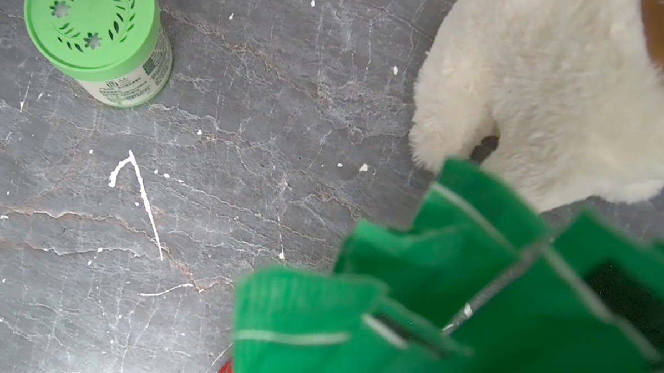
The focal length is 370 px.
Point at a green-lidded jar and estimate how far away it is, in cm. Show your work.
Location: (94, 25)
Edge pixels: (39, 49), (158, 7)
Span in pixels = sqrt((158 - 39)^2 + (49 - 7)^2) = 126 px
Actual span ≈ 6.6 cm
Distance from the camera = focal length * actual span / span in pixels = 370 * 6.6 / 126 = 19.4 cm
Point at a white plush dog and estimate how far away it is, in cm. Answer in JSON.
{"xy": [541, 71], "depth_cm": 16.9}
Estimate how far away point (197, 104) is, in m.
0.246
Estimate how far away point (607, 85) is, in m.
0.151
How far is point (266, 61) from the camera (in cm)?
25.2
